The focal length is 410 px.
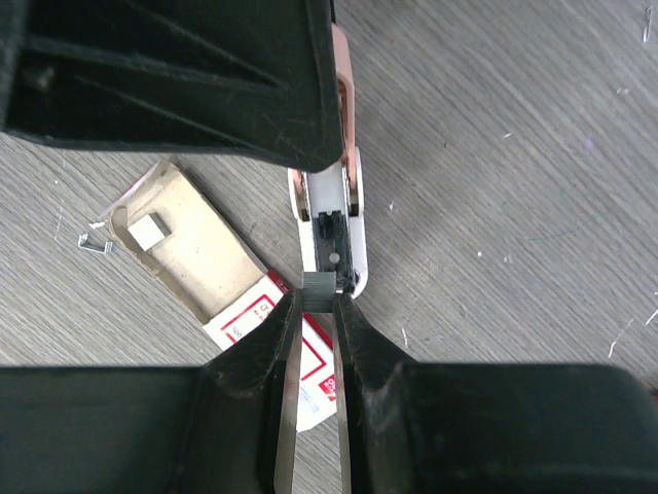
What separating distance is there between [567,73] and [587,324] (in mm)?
110

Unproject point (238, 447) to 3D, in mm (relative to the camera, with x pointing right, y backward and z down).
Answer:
(-11, -52, 25)

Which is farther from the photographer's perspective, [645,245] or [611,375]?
[645,245]

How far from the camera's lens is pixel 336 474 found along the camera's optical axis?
204 millimetres

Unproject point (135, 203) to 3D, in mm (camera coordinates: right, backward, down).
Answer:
(-80, -172, -21)

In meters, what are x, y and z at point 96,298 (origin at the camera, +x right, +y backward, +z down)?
(-0.108, -0.191, 0.022)

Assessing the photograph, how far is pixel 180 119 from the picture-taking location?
0.295 feet

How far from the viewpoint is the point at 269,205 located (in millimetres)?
178

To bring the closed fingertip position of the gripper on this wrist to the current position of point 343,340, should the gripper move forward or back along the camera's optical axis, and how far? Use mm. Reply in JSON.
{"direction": "back", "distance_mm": 52}

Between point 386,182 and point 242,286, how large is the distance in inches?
3.11

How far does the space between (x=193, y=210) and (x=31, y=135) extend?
0.11 m

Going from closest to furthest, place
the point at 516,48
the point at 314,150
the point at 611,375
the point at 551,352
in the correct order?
the point at 611,375, the point at 314,150, the point at 516,48, the point at 551,352

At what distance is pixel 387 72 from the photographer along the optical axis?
0.17 m

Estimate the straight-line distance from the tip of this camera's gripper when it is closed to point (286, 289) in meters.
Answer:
0.03

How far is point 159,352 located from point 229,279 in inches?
2.08

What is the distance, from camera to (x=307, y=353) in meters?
0.18

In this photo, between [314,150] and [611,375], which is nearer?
[611,375]

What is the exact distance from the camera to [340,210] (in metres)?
0.15

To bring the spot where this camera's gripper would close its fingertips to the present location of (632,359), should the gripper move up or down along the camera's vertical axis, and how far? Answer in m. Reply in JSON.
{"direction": "down", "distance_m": 0.032}

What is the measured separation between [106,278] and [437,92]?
0.557 feet

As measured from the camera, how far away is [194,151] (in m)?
0.10

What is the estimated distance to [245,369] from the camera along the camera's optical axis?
0.252 feet

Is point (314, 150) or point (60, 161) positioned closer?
point (314, 150)

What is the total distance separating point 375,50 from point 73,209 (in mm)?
150

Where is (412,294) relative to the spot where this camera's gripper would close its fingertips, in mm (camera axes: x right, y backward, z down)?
(43, -34, 2)

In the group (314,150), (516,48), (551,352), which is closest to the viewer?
(314,150)

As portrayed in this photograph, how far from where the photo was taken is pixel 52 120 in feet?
0.24
